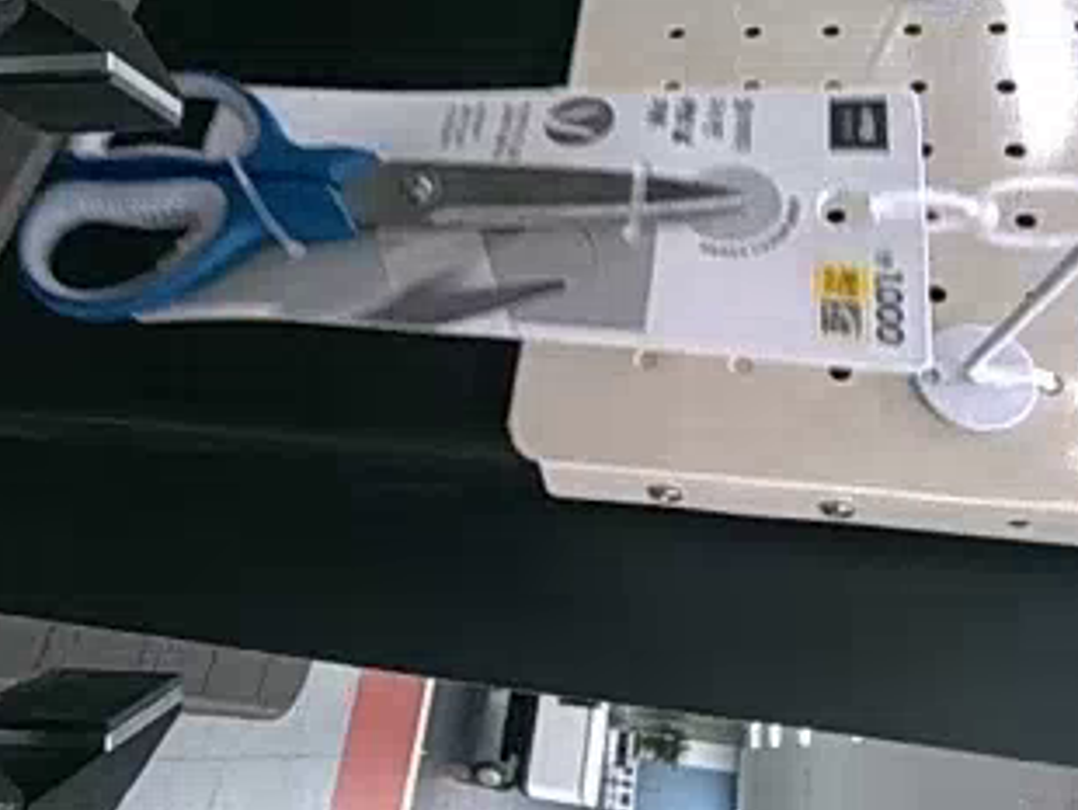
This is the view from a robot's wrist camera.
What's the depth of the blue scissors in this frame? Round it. 18 centimeters or so.
